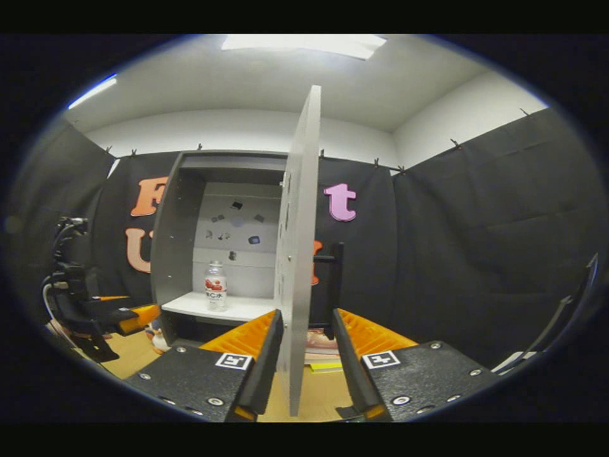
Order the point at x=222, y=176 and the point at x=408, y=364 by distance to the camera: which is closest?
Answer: The point at x=408, y=364.
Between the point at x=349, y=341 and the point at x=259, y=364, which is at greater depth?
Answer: The point at x=349, y=341.
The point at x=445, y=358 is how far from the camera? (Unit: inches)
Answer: 1.9 in.
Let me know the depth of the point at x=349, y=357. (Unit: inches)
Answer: 3.0 in.
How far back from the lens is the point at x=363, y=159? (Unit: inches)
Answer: 69.2 in.
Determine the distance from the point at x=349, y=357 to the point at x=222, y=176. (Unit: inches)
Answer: 29.6 in.
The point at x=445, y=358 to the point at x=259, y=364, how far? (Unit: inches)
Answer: 3.1 in.
